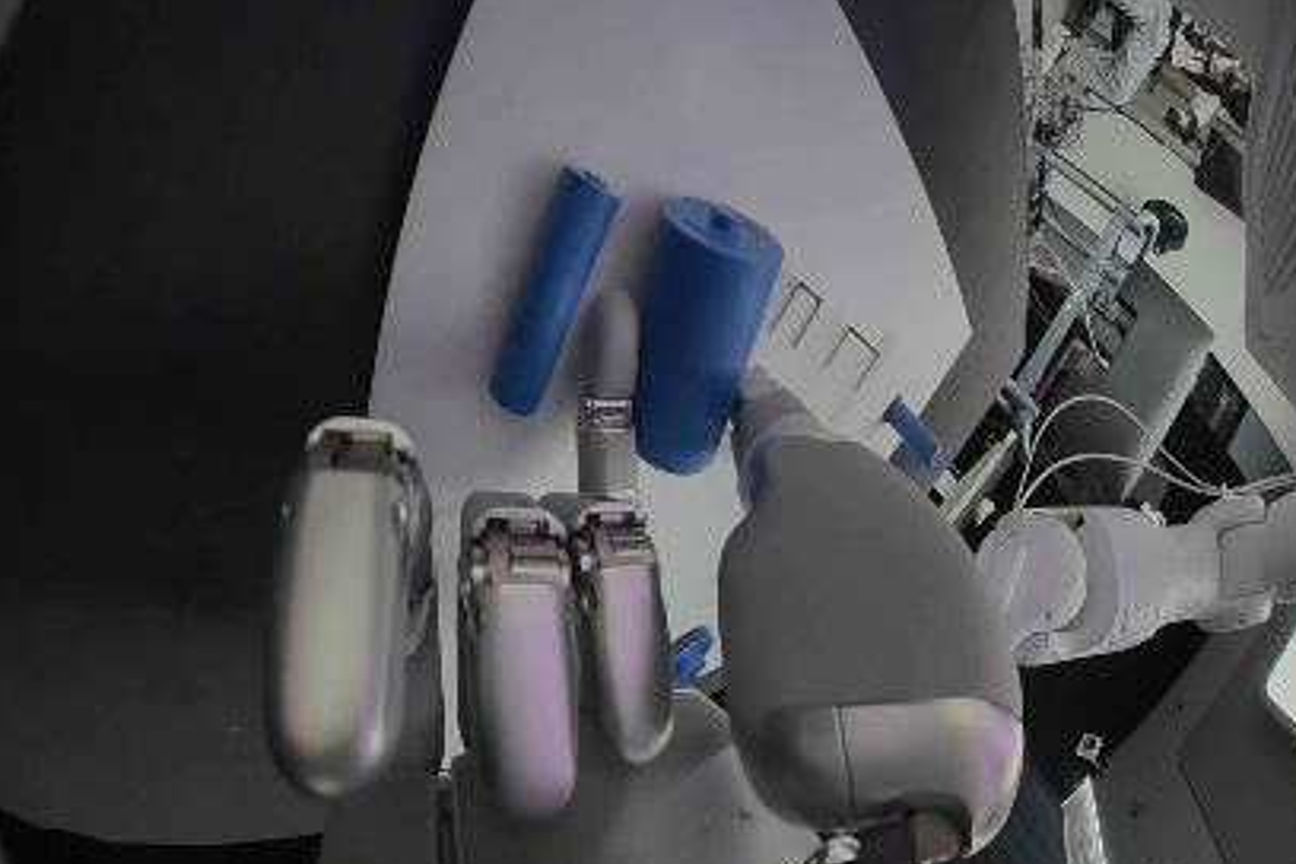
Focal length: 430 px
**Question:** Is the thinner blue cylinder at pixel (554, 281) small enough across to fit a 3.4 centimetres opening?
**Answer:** Yes.

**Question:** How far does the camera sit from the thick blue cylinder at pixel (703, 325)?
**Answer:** 10.2 centimetres.

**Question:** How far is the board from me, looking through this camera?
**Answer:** 7.2 centimetres.

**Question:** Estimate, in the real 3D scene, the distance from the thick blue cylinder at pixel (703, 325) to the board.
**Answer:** 6.4 centimetres.

